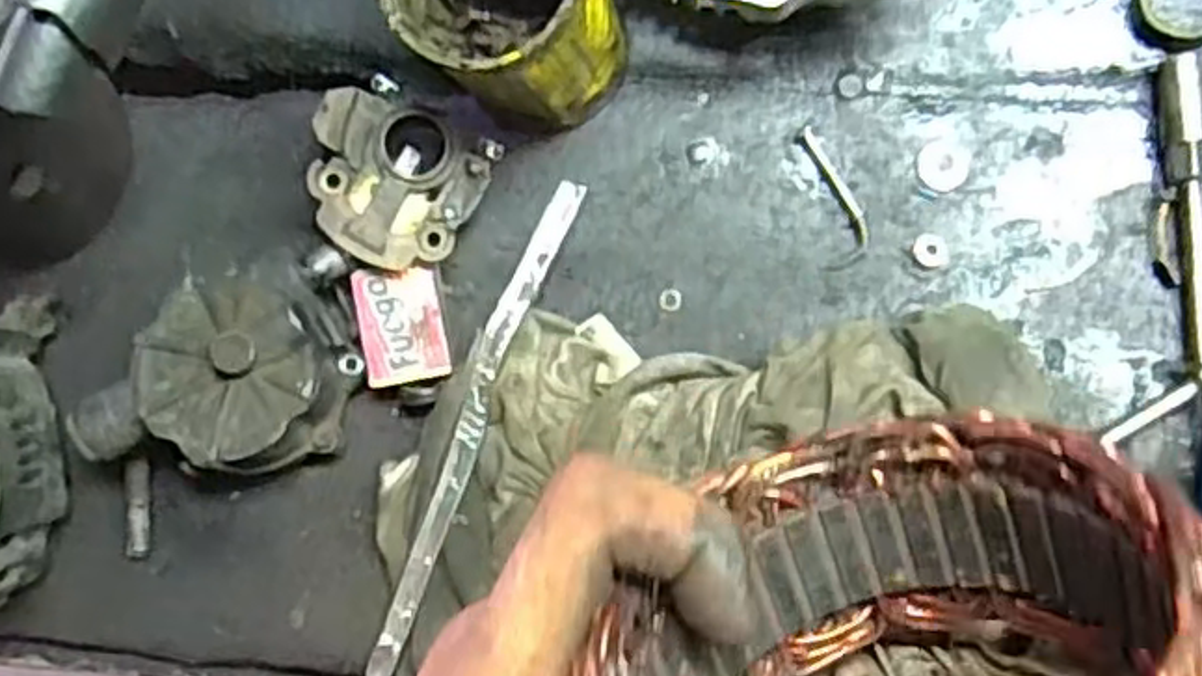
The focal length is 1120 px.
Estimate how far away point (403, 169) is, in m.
0.474
